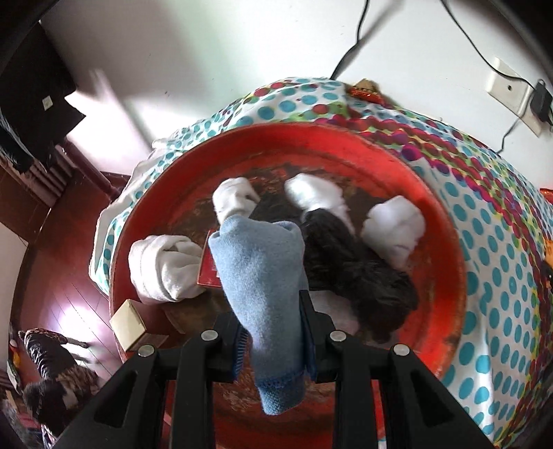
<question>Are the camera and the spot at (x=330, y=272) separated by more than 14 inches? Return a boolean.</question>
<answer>False</answer>
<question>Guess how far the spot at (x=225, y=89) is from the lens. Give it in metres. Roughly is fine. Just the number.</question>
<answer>0.40</answer>
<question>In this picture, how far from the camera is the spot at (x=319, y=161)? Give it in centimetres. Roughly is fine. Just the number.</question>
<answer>23</answer>
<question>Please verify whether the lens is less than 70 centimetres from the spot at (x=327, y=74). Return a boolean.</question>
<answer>True</answer>
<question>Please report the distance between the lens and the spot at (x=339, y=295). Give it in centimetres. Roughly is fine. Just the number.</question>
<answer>14</answer>
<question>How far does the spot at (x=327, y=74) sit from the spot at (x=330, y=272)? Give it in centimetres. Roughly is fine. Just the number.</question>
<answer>37</answer>
